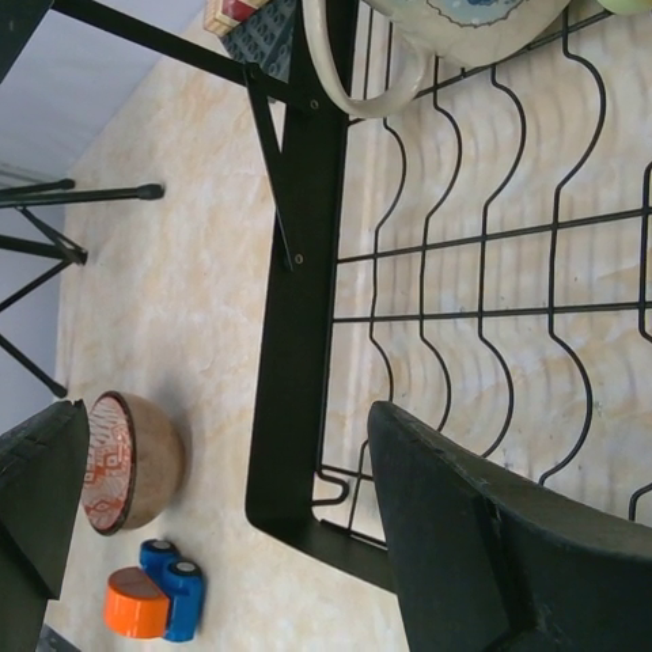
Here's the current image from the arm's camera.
**Swiping the mug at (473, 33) toward the gripper: left or right, from the camera's view? Return JSON.**
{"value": "left"}

**Where would you grab the mug, its left or right side, to pull it in toward the middle of the image? Return JSON.**
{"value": "left"}

**Where would you grab the bowl at (136, 458), its left or right side, to pull it in toward the middle of the image? Return JSON.**
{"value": "right"}

